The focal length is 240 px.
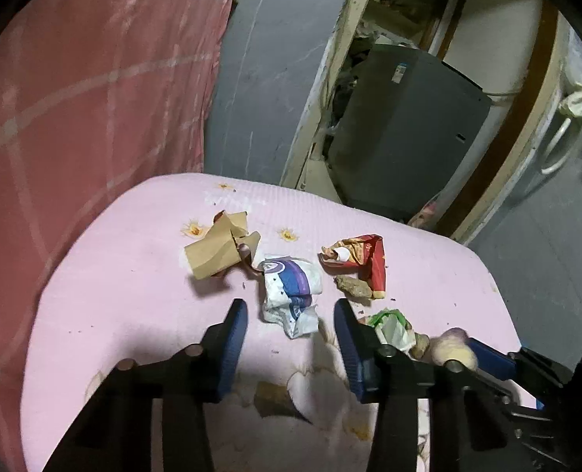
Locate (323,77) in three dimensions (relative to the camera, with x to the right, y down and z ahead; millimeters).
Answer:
(69, -340, 427)

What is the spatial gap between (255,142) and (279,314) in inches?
19.21

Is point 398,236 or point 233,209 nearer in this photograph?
point 233,209

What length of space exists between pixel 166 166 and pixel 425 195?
1162 millimetres

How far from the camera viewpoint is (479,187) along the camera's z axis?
68.2 cm

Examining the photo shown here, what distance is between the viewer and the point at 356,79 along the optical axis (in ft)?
3.681

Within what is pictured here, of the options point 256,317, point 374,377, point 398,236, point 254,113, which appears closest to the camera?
point 374,377

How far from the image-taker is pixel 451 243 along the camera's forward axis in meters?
0.268

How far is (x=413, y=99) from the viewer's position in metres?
0.729

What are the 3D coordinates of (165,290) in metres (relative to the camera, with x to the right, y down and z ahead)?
(-0.070, 0.030, 0.117)

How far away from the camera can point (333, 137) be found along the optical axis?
4.553 feet

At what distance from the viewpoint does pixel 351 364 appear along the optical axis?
81mm

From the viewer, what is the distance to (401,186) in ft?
3.390

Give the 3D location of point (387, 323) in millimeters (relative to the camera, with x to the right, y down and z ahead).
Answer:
(57, 51, 125)

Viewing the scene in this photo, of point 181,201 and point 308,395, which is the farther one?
point 181,201

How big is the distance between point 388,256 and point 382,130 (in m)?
0.847

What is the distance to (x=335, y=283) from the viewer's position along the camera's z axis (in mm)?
167

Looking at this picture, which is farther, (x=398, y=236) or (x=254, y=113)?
(x=254, y=113)

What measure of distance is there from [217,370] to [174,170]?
327 millimetres

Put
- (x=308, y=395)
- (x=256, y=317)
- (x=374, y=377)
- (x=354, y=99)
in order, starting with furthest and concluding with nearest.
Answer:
1. (x=354, y=99)
2. (x=256, y=317)
3. (x=308, y=395)
4. (x=374, y=377)

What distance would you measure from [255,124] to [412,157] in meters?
0.757

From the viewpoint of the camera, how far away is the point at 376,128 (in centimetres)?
90.0

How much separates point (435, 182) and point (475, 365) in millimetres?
1125
